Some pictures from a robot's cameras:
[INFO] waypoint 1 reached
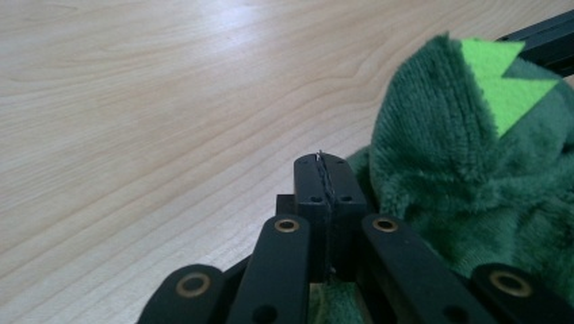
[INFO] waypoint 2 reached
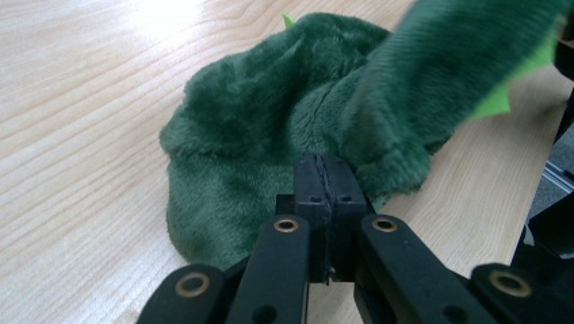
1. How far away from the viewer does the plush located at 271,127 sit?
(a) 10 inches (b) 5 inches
b
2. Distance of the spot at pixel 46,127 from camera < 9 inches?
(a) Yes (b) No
a
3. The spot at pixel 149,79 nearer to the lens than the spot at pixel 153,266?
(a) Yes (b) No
b
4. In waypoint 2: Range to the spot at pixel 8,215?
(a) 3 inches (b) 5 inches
b
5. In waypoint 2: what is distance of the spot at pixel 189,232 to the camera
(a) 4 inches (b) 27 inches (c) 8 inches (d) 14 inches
a
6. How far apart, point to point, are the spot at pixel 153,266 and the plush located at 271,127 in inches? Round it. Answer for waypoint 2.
3 inches
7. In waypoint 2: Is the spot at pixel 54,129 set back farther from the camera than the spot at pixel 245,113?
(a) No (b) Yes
b
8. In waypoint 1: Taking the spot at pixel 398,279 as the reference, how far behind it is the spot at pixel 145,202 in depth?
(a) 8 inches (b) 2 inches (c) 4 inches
c
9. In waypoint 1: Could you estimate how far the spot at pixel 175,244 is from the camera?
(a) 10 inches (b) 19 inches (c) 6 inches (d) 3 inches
c
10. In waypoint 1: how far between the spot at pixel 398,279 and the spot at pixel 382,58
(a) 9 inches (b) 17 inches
a
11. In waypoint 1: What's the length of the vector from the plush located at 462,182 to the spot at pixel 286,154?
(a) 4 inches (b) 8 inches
a
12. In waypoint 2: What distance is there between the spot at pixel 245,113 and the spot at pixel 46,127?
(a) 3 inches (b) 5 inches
b
